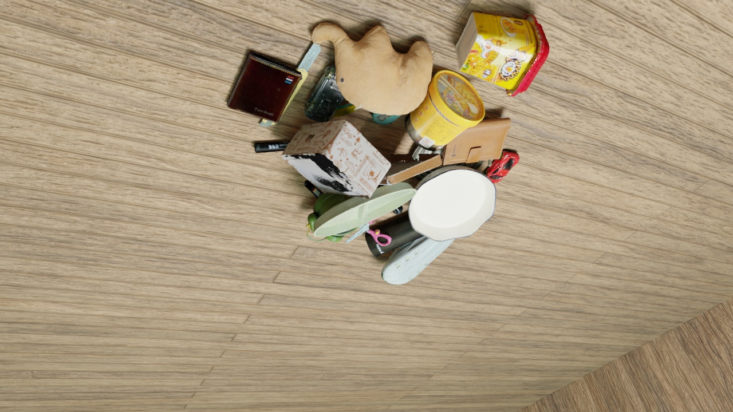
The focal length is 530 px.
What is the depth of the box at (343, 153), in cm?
99.5
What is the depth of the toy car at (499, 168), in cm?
121.9
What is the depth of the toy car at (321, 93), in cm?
94.4
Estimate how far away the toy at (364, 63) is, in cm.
88.9
